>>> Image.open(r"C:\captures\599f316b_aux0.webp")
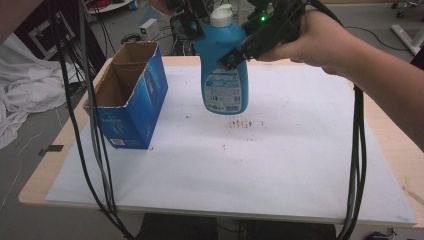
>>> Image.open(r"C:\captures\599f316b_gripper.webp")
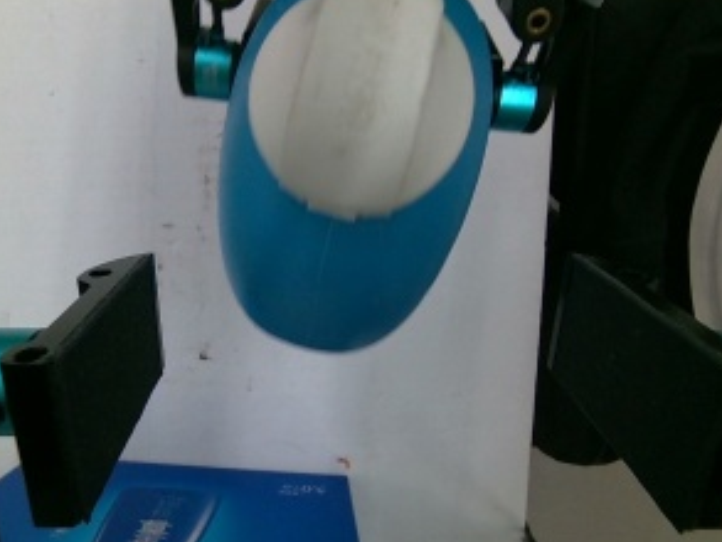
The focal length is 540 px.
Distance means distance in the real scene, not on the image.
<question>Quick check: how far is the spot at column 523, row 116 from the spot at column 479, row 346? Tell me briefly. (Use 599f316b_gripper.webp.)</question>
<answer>roughly 300 mm</answer>
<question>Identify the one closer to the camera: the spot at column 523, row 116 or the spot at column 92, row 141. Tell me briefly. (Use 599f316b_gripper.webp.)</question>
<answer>The spot at column 523, row 116, I think.</answer>
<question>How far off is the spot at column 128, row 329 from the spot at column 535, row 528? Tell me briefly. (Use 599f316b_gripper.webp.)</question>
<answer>It comes to 1269 mm.</answer>
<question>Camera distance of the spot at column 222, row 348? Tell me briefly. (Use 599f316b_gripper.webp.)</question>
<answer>It's 401 mm away.</answer>
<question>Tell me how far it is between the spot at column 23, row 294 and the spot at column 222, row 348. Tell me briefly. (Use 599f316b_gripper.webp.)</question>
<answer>They're about 158 mm apart.</answer>
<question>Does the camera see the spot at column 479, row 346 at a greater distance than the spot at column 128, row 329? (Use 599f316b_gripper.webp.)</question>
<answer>Yes</answer>
